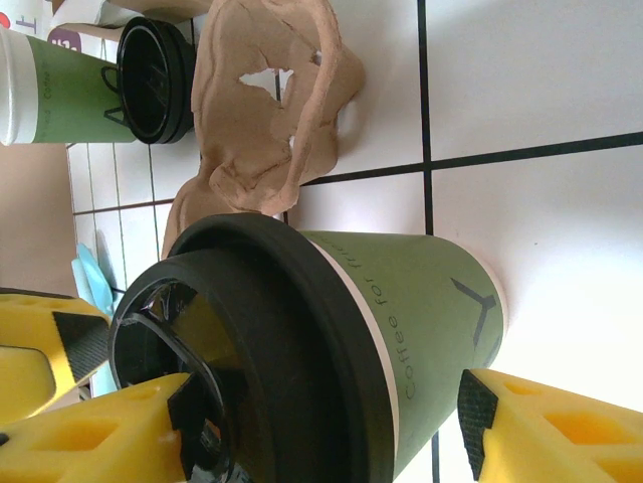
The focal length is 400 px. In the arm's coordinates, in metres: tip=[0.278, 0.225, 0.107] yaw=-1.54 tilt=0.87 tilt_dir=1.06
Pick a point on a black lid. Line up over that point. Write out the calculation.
Black lid: at (286, 347)
Where the gripper would land: (330, 392)
Gap right in the image ≈ 0.008 m, ignoring height (the point only appears left of the landing spot because of the viewpoint)
Gap up in the image ≈ 0.017 m
Image right, in the arm's axes = (cos(yaw), sin(yaw)) = (cos(-1.54), sin(-1.54)) = (0.031, -1.000)
Image up, in the arm's axes = (-sin(yaw), cos(yaw)) = (1.000, 0.031)
Move = gap right · image right + gap up · image up = 0.008 · (0.031, -1.000) + 0.017 · (1.000, 0.031) = (0.017, -0.007) m
Goal = tip + move = (0.278, 0.225) + (0.017, -0.007) = (0.295, 0.218) m
Distance to move = √(0.017² + (-0.007)²) = 0.018 m
Lined up already (within 0.02 m)? 0.018 < 0.02, so yes
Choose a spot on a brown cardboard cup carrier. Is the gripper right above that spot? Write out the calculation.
Brown cardboard cup carrier: at (251, 171)
Where the gripper would land: (330, 392)
Gap right in the image ≈ -0.125 m
Gap up in the image ≈ 0.069 m
Image right, in the arm's axes = (cos(yaw), sin(yaw)) = (cos(-1.54), sin(-1.54)) = (0.031, -1.000)
Image up, in the arm's axes = (-sin(yaw), cos(yaw)) = (1.000, 0.031)
Move = gap right · image right + gap up · image up = -0.125 · (0.031, -1.000) + 0.069 · (1.000, 0.031) = (0.065, 0.127) m
Goal = tip + move = (0.278, 0.225) + (0.065, 0.127) = (0.343, 0.352) m
Distance to move = √(0.065² + 0.127²) = 0.143 m
Lined up (within 0.02 m)? 0.143 ≥ 0.02, so no
